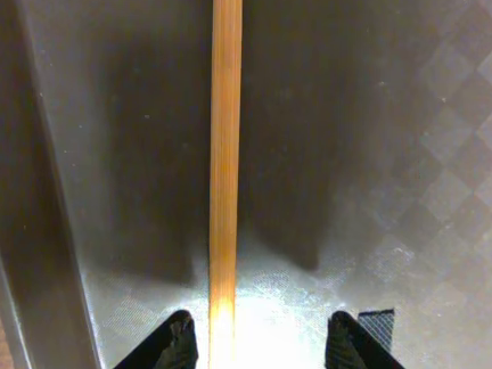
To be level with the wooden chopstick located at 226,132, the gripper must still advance 1.0in.
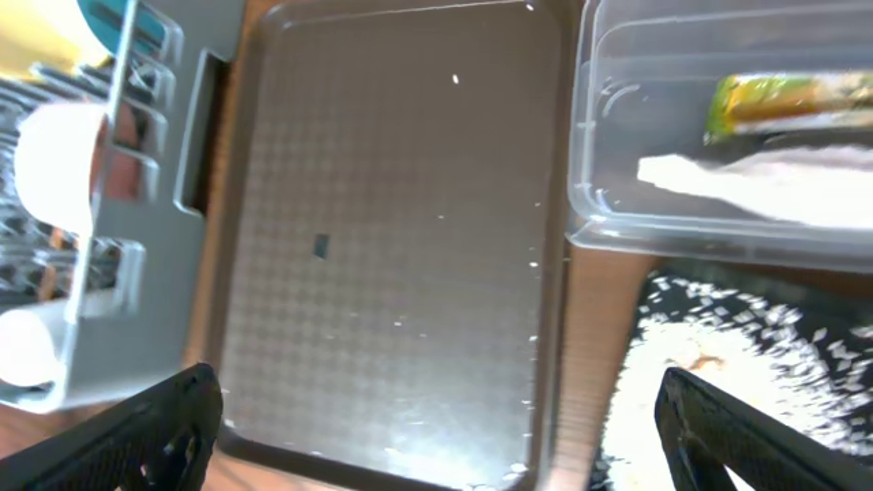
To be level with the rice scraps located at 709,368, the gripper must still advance 6.0in.
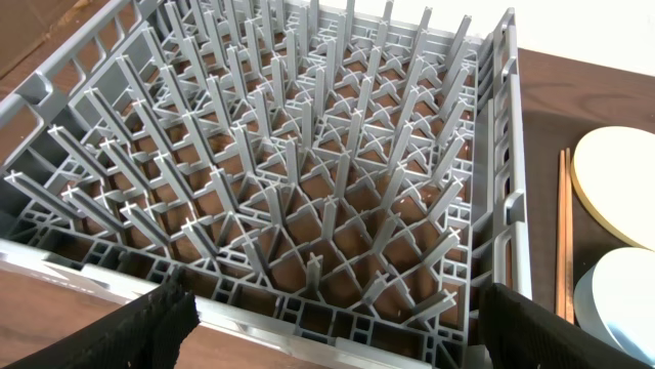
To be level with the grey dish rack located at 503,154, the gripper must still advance 10.0in.
